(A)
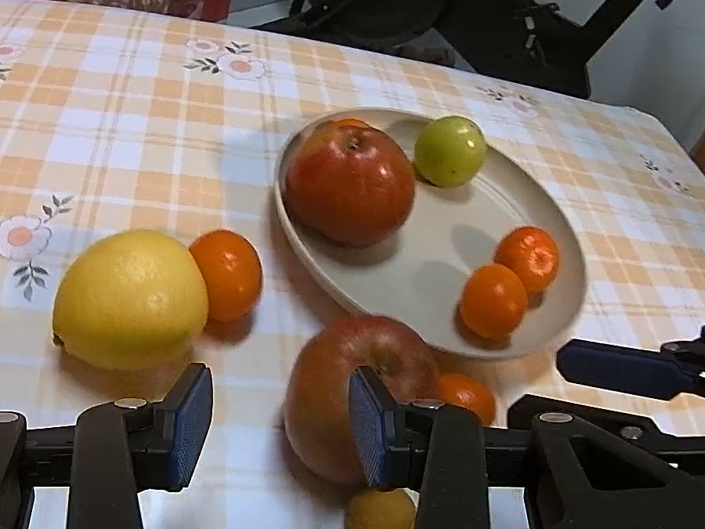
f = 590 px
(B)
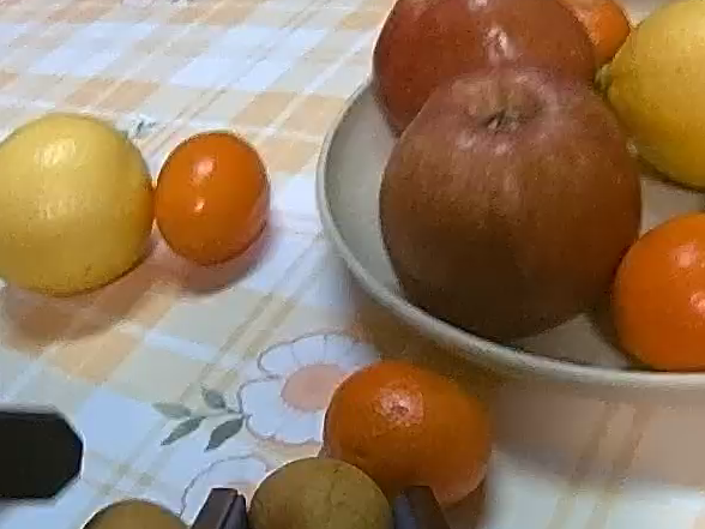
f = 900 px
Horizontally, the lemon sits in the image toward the left.
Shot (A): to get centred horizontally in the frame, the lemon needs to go right.
